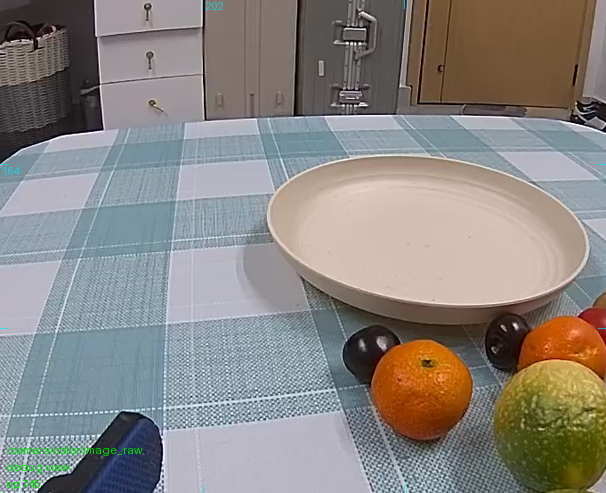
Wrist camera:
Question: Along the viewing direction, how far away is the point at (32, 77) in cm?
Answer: 185.7 centimeters

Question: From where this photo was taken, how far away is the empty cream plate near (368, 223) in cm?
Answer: 44.6 centimeters

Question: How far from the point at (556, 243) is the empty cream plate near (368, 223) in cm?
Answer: 15.3 centimeters

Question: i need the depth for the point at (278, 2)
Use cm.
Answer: 183.5 centimeters

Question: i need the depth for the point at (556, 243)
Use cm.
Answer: 39.9 centimeters

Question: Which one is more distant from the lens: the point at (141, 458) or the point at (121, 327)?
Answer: The point at (121, 327)

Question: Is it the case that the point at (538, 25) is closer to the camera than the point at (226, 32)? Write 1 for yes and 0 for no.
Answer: 0

